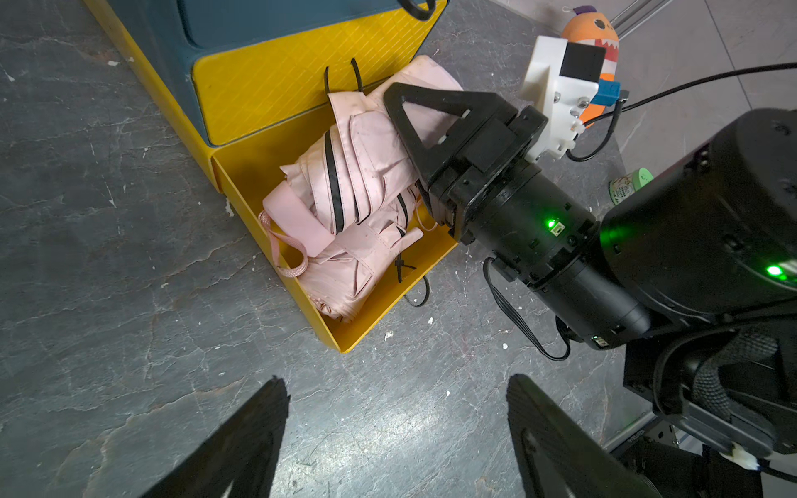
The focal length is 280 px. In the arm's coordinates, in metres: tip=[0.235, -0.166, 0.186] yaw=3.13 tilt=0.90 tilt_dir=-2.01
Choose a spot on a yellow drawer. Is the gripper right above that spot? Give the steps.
Yellow drawer: pixel (345, 341)
Spot straight below the gripper: (306, 360)
Error right in the image ≈ 0.016 m
Error up in the image ≈ 0.015 m
Image right, in the arm's axes = (cos(yaw), sin(yaw)) = (cos(3.13), sin(3.13)) = (-1.000, 0.012)
Image up, in the arm's axes = (-sin(yaw), cos(yaw)) = (-0.012, -1.000)
Move = error right × image right + error up × image up = 0.016 × (-1.000, 0.012) + 0.015 × (-0.012, -1.000) = (-0.016, -0.015) m
New position = tip + move = (0.235, -0.166) + (-0.016, -0.015) = (0.219, -0.181) m
Distance to move = √((-0.016)² + (-0.015)²) = 0.022 m
Lined up (within 0.02 m)? 0.022 ≥ 0.02, so no
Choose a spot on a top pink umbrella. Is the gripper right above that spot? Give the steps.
Top pink umbrella: pixel (366, 150)
Spot straight below the gripper: (306, 360)
Error right in the image ≈ 0.004 m
Error up in the image ≈ 0.125 m
Image right, in the arm's axes = (cos(yaw), sin(yaw)) = (cos(3.13), sin(3.13)) = (-1.000, 0.012)
Image up, in the arm's axes = (-sin(yaw), cos(yaw)) = (-0.012, -1.000)
Move = error right × image right + error up × image up = 0.004 × (-1.000, 0.012) + 0.125 × (-0.012, -1.000) = (-0.005, -0.125) m
New position = tip + move = (0.235, -0.166) + (-0.005, -0.125) = (0.230, -0.291) m
Distance to move = √((-0.005)² + (-0.125)²) = 0.125 m
Lined up (within 0.02 m)? 0.125 ≥ 0.02, so no
